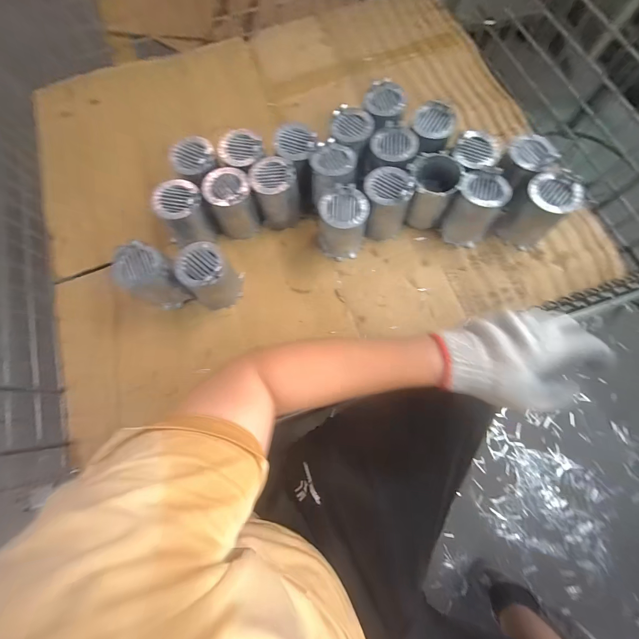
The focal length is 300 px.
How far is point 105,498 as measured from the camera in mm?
153

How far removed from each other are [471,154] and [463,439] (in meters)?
0.502

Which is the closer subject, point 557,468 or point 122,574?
point 122,574

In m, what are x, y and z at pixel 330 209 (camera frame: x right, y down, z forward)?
(0.019, -0.199, 0.540)

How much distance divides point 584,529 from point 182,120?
4.704 feet

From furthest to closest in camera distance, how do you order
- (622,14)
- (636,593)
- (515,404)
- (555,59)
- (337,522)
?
(636,593)
(555,59)
(622,14)
(337,522)
(515,404)

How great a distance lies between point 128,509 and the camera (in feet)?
0.482

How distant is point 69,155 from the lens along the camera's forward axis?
2.211 ft

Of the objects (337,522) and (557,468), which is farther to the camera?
(557,468)

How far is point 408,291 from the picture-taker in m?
0.610

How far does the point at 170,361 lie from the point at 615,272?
0.883 meters

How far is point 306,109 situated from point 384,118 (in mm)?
236

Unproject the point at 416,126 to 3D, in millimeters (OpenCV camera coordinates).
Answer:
(187, -373, 580)

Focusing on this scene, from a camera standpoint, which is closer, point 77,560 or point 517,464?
point 77,560

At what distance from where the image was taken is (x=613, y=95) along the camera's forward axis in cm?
52.5

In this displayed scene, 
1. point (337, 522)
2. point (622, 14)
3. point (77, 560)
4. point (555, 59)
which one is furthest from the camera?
point (555, 59)

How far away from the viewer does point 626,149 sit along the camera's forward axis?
1.739 ft

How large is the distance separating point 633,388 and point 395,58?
1.079 m

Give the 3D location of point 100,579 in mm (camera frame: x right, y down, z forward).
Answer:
(-85, 101, 116)

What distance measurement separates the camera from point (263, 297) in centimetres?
62.1

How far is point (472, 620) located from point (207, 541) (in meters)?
0.931

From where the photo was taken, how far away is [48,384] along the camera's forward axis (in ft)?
1.795

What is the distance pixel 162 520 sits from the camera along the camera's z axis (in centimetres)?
15.0
